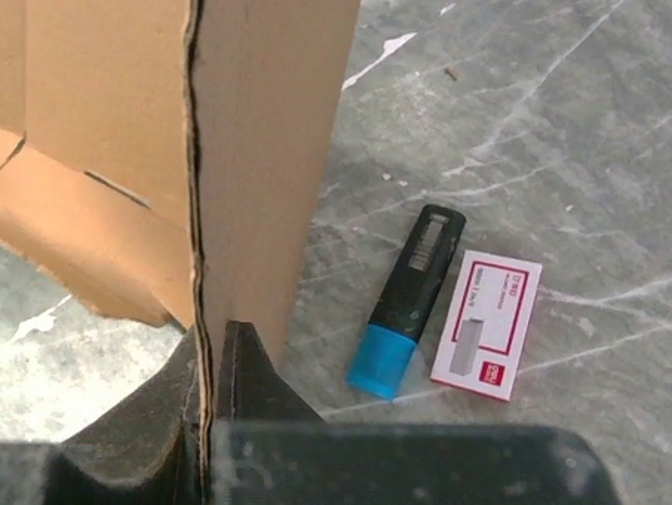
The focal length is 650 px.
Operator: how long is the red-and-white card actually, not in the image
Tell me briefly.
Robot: around 66 mm
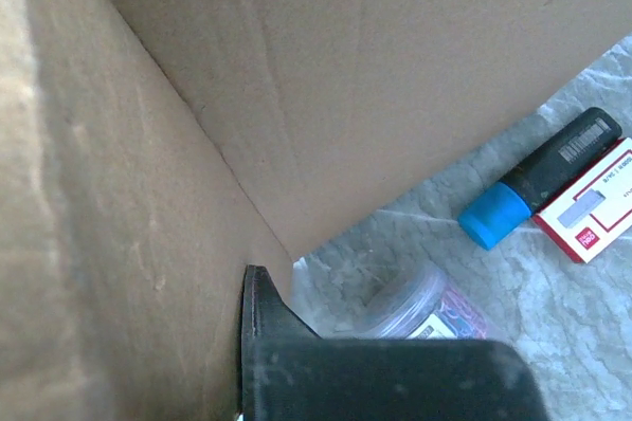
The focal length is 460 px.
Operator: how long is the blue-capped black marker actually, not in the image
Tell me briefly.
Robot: around 106 mm
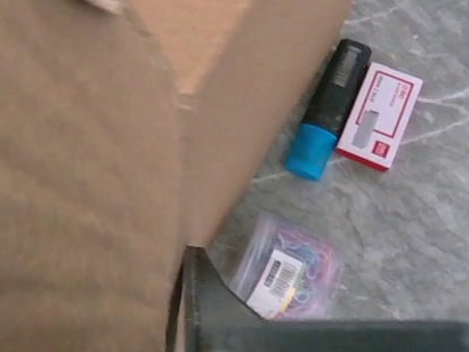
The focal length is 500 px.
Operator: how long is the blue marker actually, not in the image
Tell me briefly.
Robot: around 105 mm
